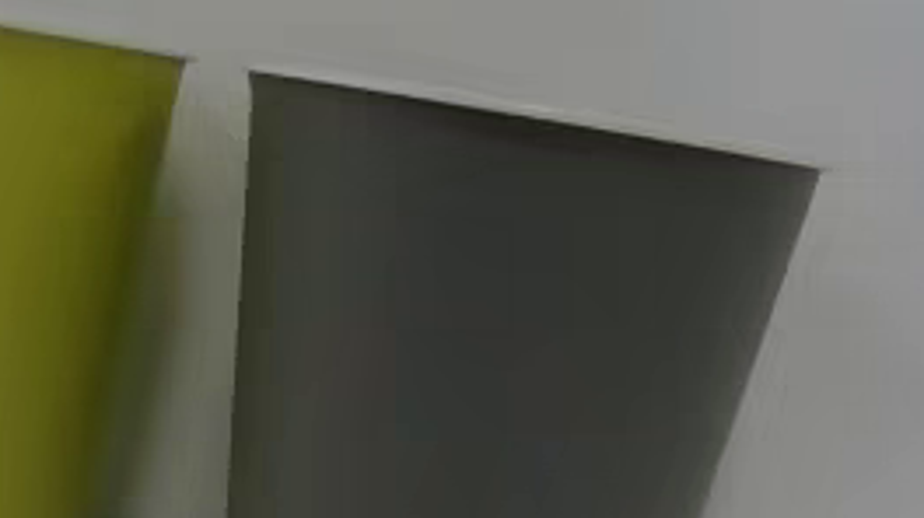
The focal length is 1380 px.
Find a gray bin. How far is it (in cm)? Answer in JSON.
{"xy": [477, 435], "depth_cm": 42.2}
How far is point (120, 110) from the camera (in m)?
0.484
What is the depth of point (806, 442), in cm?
59.6
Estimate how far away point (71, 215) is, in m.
0.486
